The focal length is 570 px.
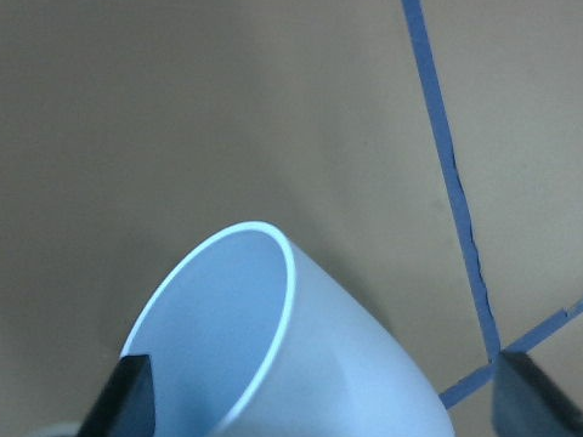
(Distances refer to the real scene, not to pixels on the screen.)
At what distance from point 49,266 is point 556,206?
0.25 metres

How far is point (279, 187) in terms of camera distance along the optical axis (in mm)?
221

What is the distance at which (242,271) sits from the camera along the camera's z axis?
0.19m

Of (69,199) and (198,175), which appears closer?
(69,199)

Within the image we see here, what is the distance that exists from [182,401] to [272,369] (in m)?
0.06

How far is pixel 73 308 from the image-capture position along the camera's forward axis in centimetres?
18.8

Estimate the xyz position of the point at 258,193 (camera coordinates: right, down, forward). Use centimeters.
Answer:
(-1.3, -1.0, 21.7)

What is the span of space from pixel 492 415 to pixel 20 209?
151 millimetres

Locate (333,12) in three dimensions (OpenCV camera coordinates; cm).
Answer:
(1.7, -8.2, 22.7)

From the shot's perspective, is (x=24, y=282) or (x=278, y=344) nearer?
(x=278, y=344)

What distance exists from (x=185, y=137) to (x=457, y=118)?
0.425 ft

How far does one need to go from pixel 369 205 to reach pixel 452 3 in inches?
3.91

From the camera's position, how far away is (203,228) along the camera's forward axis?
0.21 metres

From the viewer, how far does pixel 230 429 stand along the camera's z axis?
13.4 centimetres

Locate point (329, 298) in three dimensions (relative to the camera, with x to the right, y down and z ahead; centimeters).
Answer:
(1.0, 2.2, 15.5)

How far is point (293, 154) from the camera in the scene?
223mm

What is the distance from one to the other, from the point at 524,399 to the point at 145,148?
5.49 inches

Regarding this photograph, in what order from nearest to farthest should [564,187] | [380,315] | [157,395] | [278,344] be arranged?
[278,344], [157,395], [380,315], [564,187]

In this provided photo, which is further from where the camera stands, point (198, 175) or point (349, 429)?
point (198, 175)

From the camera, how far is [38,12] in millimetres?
177

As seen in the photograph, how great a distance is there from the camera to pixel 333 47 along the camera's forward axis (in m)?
0.23

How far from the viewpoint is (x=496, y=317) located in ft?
0.93

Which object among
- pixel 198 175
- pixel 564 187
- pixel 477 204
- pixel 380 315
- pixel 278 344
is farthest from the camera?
pixel 564 187
